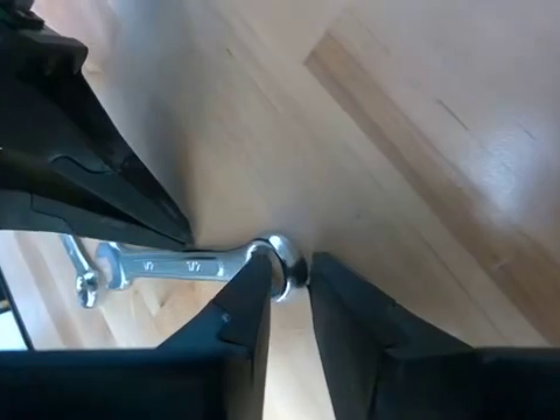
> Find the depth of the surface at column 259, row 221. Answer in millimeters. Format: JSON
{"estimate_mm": 96}
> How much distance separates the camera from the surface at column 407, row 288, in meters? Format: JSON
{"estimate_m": 0.078}
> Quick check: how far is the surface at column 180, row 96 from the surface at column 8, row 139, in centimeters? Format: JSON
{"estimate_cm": 4.7}
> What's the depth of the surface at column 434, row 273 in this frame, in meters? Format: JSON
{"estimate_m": 0.073}
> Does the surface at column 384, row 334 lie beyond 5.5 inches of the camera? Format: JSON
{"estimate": false}
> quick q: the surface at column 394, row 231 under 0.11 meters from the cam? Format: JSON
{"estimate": true}
